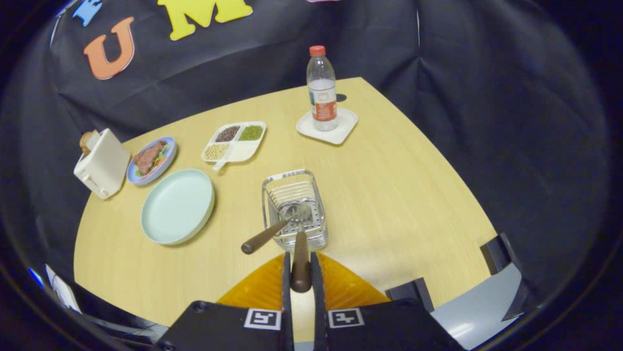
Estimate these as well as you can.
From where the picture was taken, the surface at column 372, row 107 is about 21.6 inches away.
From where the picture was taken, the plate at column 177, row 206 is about 15.2 inches away.
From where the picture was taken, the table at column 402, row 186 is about 14.0 inches away.
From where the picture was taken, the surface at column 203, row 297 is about 9.6 inches away.
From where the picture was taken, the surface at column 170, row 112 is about 29.3 inches away.
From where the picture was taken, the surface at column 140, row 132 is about 29.2 inches away.
